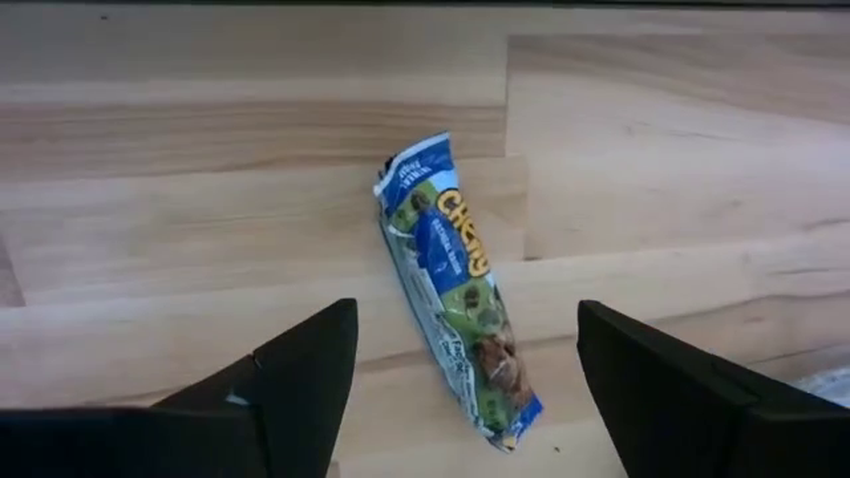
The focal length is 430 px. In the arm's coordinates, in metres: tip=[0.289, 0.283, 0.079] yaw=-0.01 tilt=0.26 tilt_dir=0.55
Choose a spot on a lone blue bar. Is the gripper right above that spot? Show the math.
Lone blue bar: at (457, 282)
Where the gripper would land: (432, 274)
Offset right in the picture ≈ 0.009 m
Offset up in the picture ≈ -0.004 m
Picture right, in the arm's axes = (cos(yaw), sin(yaw)) = (cos(-0.01), sin(-0.01)) = (1.000, -0.010)
Picture up, in the arm's axes = (-sin(yaw), cos(yaw)) = (0.010, 1.000)
Move = offset right × picture right + offset up × picture up = 0.009 × (1.000, -0.010) + (-0.004) × (0.010, 1.000) = (0.009, -0.004) m
Goal = tip + move = (0.289, 0.283) + (0.009, -0.004) = (0.298, 0.279) m
Length of the move = √(0.009² + (-0.004)²) = 0.010 m
Lined up (within 0.02 m)? 0.010 < 0.02, so yes
